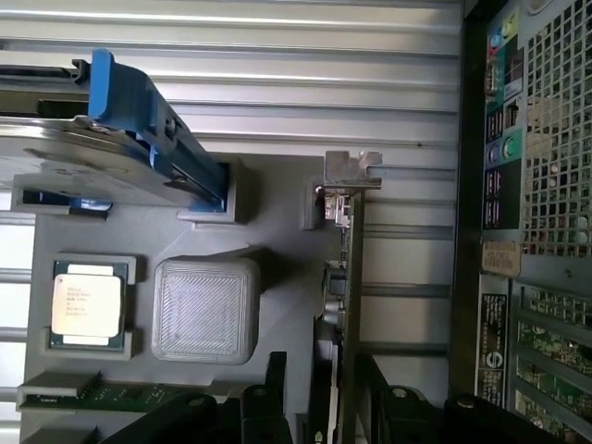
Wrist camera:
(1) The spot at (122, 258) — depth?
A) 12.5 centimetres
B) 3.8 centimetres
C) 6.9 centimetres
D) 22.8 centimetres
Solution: D
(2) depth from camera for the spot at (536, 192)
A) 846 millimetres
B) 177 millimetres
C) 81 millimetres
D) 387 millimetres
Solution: B
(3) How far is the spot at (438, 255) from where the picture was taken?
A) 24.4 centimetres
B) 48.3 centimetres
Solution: A
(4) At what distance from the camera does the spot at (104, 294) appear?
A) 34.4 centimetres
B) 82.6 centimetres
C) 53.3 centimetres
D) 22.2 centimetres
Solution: D
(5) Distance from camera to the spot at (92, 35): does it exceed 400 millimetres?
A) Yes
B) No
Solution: B
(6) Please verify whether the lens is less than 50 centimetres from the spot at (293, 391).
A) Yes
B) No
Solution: A
